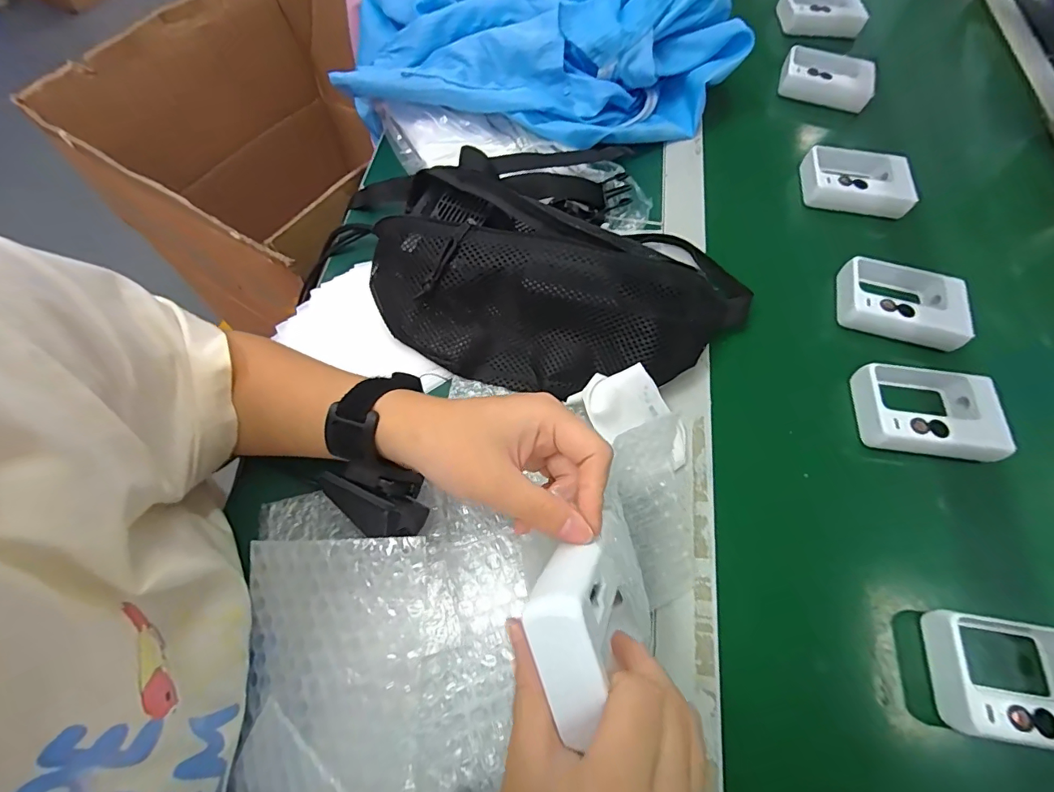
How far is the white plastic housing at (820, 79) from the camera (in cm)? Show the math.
Endpoints: (781, 69), (874, 89)
True size ~ 11.2 cm
Apparent size = sqrt((874 - 781)**2 + (89 - 69)**2) = 95 px
Focal length ~ 460 px
Distance from the camera = focal length * true size / apparent size = 460 * 11.2 / 95 = 54.2 cm
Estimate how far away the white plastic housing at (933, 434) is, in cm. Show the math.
Endpoints: (853, 402), (1008, 422)
True size ~ 12.2 cm
Apparent size = sqrt((1008 - 853)**2 + (422 - 402)**2) = 156 px
Distance from the camera = focal length * true size / apparent size = 460 * 12.2 / 156 = 36.0 cm
